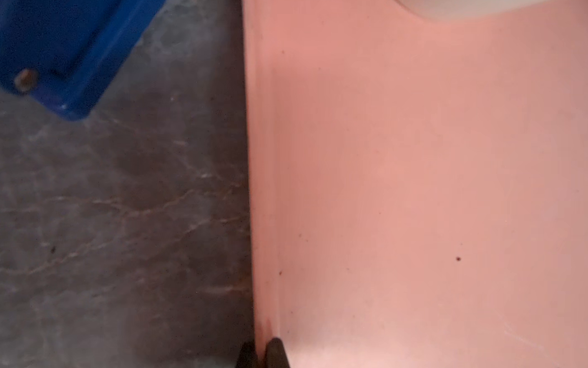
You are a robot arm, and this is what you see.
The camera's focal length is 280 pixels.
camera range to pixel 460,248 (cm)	10.8
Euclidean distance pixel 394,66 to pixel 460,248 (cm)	6.4
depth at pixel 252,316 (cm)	10.0
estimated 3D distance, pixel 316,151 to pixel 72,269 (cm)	9.2
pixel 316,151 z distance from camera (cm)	9.8
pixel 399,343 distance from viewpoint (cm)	10.4
